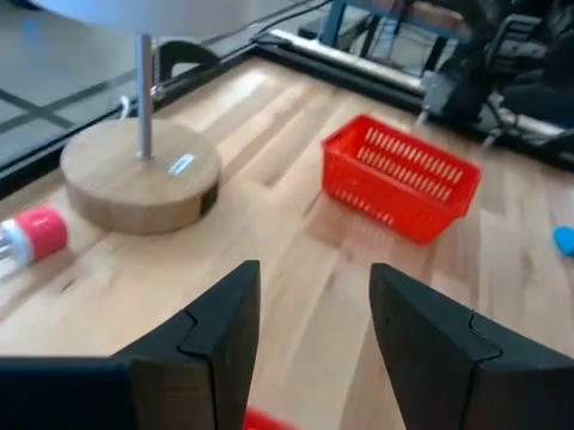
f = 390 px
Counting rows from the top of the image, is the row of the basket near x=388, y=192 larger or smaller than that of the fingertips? smaller
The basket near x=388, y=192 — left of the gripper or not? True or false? false
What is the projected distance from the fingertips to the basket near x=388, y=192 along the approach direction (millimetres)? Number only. 266
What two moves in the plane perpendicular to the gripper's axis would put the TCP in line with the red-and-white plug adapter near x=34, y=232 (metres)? left: 0.187, then down: 0.048
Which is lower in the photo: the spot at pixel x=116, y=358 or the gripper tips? the spot at pixel x=116, y=358
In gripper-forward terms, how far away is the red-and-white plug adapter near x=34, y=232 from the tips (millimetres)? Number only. 158
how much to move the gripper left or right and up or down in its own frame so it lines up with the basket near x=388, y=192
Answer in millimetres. right: 93, then down: 50
